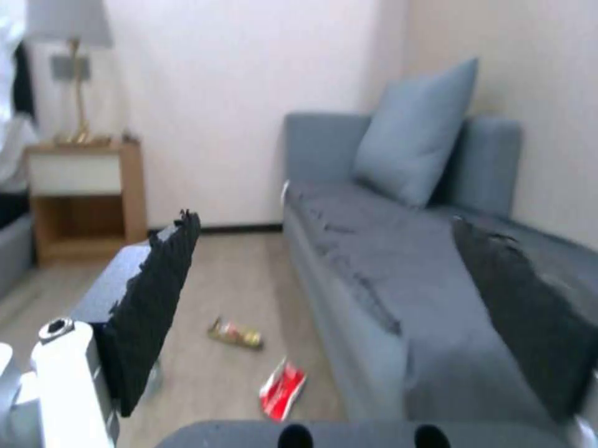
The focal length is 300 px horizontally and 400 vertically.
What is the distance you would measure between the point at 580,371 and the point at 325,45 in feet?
6.36

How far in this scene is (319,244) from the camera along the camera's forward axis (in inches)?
35.86

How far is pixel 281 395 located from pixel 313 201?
1.902ft

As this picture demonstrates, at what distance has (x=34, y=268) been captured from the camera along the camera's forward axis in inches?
54.66

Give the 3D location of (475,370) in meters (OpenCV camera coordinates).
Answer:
(0.287, 0.180, 0.491)

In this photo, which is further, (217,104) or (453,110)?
(217,104)

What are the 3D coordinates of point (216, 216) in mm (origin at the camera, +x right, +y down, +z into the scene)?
(-515, -33, 1874)

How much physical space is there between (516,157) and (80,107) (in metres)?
1.91

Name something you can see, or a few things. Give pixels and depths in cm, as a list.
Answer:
- wrapper (235, 334): 105.2 cm
- packet (281, 390): 83.7 cm

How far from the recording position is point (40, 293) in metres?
1.23

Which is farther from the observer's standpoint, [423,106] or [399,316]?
[423,106]

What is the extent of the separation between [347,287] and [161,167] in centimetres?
145.1

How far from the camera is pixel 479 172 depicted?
3.894 ft

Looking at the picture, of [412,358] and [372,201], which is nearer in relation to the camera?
[412,358]

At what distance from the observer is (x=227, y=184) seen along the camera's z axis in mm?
1853

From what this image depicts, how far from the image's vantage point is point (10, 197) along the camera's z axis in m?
1.29

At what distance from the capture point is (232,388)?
86.2 centimetres

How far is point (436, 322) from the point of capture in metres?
0.54
